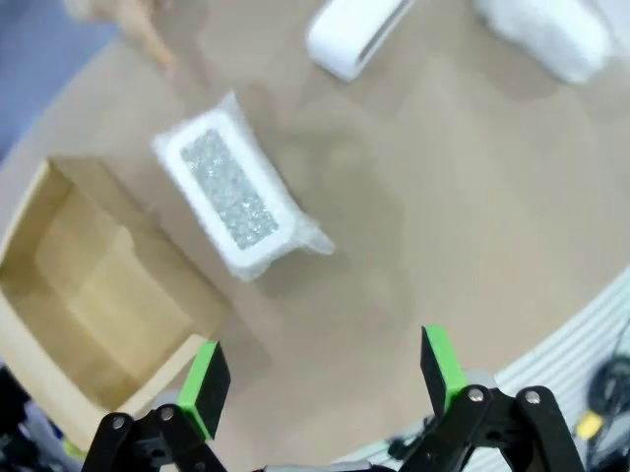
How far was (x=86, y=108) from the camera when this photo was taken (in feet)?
1.146

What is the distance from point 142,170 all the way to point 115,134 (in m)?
0.059

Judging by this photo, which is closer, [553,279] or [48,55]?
[553,279]

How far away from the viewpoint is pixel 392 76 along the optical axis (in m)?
0.337

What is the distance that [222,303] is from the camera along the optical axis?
0.368 m

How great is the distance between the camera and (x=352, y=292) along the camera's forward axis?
37.4 centimetres

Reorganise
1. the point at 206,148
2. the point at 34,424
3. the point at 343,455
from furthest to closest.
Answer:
the point at 34,424, the point at 343,455, the point at 206,148

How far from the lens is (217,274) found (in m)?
0.376

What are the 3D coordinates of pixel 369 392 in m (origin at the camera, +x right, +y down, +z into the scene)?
(0.061, 0.178, 0.393)

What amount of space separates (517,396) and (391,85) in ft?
1.067

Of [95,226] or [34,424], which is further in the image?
[34,424]

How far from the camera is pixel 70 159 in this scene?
0.300 m

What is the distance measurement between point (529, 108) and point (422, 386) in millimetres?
347

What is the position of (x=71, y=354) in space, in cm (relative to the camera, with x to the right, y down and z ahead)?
(-29.3, 13.5, 34.0)

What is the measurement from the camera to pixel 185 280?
0.337 meters

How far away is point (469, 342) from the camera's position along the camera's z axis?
14.96 inches
